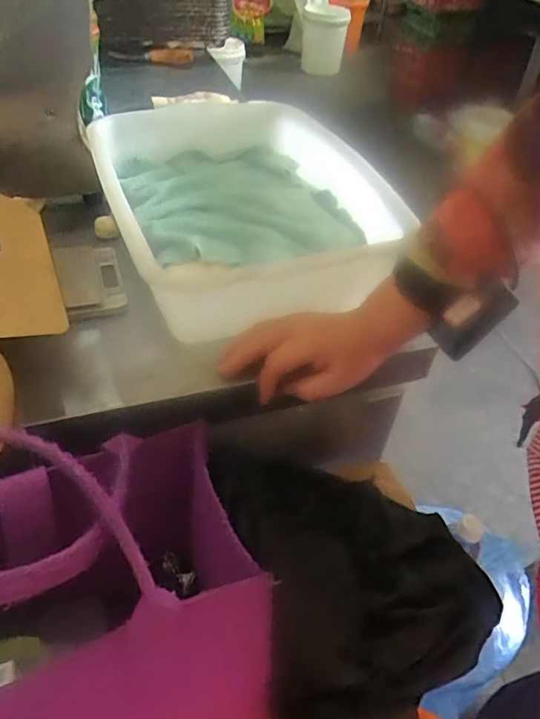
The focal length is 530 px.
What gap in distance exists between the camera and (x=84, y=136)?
600mm

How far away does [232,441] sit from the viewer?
1.746 ft

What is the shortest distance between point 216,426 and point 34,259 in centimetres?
22.4

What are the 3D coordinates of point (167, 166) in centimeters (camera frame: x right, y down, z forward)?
(-12.8, -24.1, 66.6)

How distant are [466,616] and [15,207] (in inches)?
22.28

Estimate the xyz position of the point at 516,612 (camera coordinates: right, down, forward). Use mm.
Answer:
(363, 373, 784)

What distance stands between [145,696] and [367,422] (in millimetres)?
345

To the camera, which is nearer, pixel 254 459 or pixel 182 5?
pixel 254 459

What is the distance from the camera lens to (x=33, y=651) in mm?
393

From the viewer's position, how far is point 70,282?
1.728 ft

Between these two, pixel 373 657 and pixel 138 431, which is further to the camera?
pixel 138 431

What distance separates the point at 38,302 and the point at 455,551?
1.383 feet

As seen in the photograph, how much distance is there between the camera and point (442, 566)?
1.541 feet

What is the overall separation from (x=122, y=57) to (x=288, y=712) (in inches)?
43.29

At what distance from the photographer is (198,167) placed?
656mm

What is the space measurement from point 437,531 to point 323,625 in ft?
0.494

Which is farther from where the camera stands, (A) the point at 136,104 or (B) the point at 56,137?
(A) the point at 136,104

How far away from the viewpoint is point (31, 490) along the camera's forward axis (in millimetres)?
384

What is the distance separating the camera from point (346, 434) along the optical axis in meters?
0.584

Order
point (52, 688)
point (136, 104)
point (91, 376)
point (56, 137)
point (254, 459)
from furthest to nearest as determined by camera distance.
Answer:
point (136, 104)
point (56, 137)
point (254, 459)
point (91, 376)
point (52, 688)

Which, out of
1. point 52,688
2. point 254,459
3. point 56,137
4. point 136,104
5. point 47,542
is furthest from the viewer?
point 136,104

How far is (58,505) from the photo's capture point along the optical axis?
0.397 metres

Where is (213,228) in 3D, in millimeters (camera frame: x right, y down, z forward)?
(-61, -142, 578)
